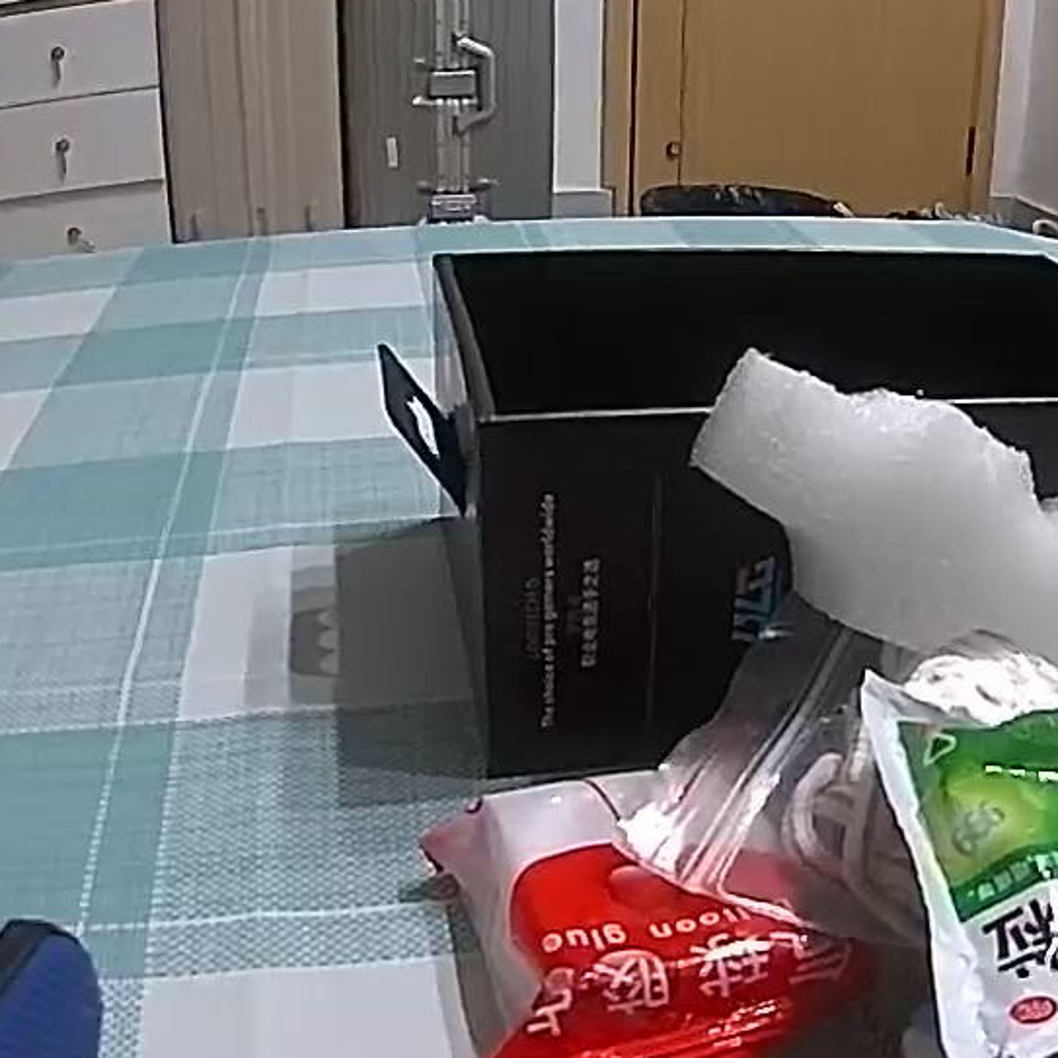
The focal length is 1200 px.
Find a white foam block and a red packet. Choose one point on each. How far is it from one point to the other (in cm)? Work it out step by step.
White foam block: pixel (920, 529), depth ≈ 19.2 cm
Red packet: pixel (638, 986), depth ≈ 15.5 cm
Difference across the image ≈ 7.9 cm
Depth difference = 19.2 - 15.5 = 3.7 cm
Total distance = sqrt(difference across the image^2 + depth difference^2) = sqrt(7.9^2 + 3.7^2) = 8.7 cm
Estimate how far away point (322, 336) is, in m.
0.475
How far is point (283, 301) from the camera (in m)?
0.517
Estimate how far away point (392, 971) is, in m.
0.185
